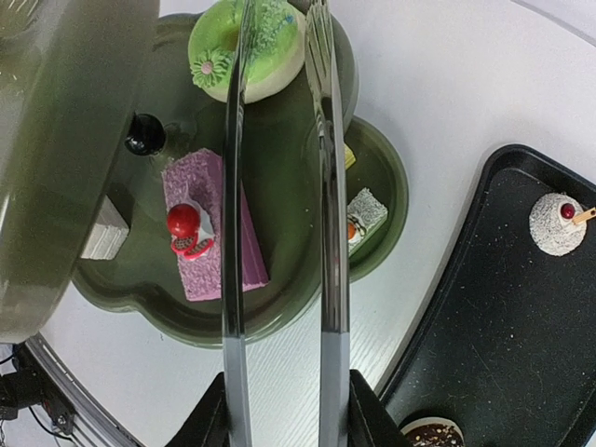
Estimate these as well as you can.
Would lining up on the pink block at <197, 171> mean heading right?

No.

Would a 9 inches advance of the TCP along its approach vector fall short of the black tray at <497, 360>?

No.

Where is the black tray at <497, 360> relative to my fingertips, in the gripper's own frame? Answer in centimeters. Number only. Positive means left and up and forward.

-19.0, -12.7, 9.0

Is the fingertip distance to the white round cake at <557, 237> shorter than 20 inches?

Yes.

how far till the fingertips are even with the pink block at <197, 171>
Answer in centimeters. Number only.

7.4

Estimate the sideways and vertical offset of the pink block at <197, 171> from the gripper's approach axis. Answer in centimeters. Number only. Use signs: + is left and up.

4.0, 4.8

